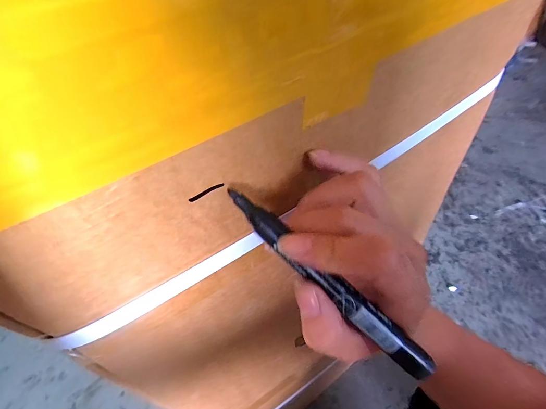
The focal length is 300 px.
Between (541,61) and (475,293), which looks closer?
(475,293)

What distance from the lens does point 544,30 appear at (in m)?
1.719

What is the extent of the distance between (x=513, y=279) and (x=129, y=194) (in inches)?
45.84

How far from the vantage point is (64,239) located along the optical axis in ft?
0.409

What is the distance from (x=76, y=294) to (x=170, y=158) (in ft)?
0.274

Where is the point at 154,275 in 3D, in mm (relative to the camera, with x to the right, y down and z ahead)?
(-66, 40, 169)

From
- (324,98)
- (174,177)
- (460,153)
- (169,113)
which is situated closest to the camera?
(169,113)

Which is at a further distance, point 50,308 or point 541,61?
point 541,61

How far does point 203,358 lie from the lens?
0.888 feet

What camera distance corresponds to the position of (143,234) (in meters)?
0.146

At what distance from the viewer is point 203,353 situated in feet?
0.868

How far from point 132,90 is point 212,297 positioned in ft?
0.509

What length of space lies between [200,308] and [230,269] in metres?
0.038

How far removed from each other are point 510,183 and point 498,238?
306 mm

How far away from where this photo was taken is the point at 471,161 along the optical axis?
4.240ft

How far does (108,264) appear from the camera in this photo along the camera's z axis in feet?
0.478

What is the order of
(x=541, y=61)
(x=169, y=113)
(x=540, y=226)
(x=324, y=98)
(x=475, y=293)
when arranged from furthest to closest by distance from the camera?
(x=541, y=61) → (x=540, y=226) → (x=475, y=293) → (x=324, y=98) → (x=169, y=113)

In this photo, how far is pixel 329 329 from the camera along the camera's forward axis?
0.468 feet

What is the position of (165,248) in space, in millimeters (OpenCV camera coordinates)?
(-57, 24, 161)

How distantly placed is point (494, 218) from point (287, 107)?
127.3cm

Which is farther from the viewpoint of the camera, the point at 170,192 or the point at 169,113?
the point at 170,192

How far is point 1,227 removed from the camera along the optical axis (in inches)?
4.30

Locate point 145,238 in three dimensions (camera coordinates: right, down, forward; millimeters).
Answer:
(-63, 17, 149)
